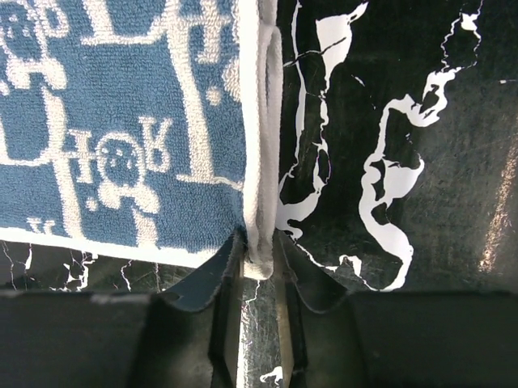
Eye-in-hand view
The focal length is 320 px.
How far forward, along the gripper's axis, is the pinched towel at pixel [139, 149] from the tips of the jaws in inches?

1.0 in

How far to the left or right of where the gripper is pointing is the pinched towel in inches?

left 2.1 in

